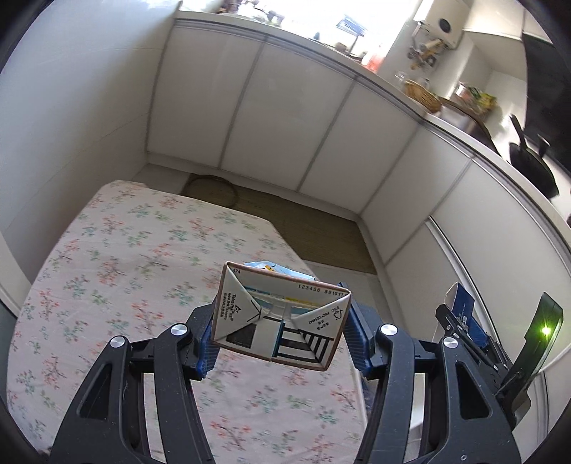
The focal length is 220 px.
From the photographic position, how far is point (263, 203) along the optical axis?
104.3cm

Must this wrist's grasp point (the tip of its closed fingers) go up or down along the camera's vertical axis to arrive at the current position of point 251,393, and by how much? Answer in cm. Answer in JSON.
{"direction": "down", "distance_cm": 19.7}

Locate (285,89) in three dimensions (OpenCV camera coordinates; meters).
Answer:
(-0.001, -0.573, 0.737)

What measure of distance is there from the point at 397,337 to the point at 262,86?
2.988ft

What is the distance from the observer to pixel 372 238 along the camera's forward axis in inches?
43.25

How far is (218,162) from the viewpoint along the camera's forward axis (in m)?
0.95

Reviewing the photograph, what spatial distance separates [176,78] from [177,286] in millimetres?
831

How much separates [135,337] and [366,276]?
946 millimetres

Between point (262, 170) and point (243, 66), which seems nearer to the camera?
point (243, 66)

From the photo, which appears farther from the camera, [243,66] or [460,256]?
[243,66]

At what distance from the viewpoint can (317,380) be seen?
0.997 ft

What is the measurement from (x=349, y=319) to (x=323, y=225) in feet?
3.40

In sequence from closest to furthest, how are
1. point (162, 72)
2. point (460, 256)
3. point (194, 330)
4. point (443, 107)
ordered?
point (194, 330)
point (460, 256)
point (162, 72)
point (443, 107)

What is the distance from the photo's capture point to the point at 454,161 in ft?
2.06

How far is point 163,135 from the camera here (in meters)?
0.82

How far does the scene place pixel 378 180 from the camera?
1.05 metres

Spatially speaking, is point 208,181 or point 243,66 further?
point 208,181

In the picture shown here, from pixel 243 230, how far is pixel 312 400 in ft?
1.22

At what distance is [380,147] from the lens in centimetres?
92.4

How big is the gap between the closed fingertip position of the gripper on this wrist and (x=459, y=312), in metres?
0.21

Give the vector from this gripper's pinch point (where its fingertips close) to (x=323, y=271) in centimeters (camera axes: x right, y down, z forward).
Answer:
(15.4, 12.0, 75.2)

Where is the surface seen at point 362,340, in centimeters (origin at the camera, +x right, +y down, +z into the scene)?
(3.1, 4.3, 7.7)

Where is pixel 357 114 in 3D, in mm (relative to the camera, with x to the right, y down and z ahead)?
(311, -516, 817)

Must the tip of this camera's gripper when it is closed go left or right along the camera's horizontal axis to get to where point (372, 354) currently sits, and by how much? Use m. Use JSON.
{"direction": "right", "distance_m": 0.033}

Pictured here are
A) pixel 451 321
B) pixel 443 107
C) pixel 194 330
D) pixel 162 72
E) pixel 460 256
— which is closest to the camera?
pixel 194 330

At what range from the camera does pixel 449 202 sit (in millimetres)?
642

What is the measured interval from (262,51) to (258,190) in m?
0.66
